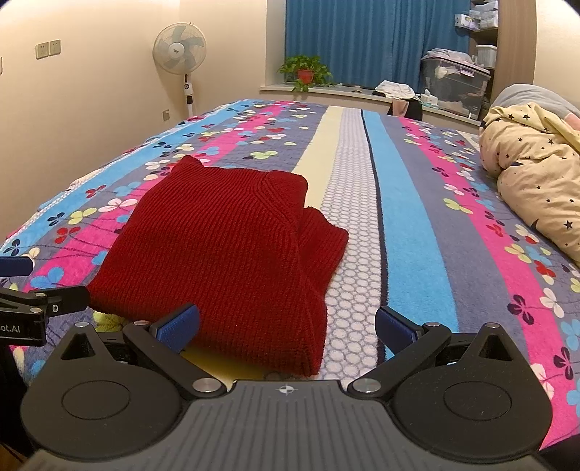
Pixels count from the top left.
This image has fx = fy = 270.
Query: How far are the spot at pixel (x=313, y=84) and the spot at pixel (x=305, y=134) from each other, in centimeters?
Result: approximately 147.9 centimeters
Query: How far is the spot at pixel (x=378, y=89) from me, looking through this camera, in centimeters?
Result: approximately 190.9 centimeters
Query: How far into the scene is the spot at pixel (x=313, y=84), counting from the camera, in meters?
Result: approximately 2.015 meters
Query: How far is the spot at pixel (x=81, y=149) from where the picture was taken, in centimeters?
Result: approximately 123.2 centimeters
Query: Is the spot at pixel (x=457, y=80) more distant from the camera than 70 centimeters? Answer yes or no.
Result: yes
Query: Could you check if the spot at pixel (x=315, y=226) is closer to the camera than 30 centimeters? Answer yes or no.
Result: no
